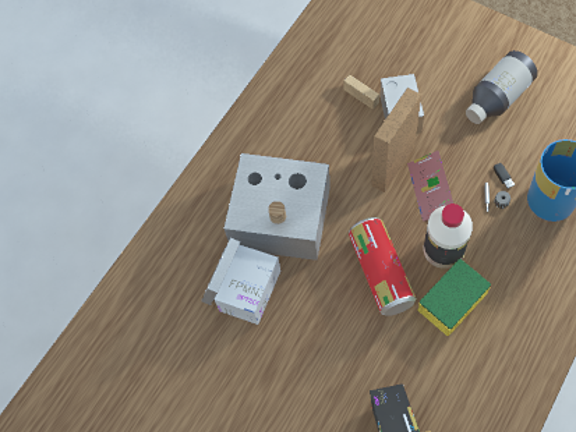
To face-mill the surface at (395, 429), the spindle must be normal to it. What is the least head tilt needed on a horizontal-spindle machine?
52 degrees
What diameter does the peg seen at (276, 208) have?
0.9 inches
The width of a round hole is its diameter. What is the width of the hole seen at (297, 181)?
1.0 inches
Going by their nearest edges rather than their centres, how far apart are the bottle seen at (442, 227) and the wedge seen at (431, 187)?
0.8 inches
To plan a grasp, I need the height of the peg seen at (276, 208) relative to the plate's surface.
1.0 inches
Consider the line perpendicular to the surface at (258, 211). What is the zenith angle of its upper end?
0 degrees
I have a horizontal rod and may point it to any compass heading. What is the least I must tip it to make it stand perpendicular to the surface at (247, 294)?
90 degrees
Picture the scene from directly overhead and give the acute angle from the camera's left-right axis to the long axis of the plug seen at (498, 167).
66 degrees
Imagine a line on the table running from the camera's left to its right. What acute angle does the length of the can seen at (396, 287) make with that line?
71 degrees
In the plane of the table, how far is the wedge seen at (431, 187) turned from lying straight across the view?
80 degrees
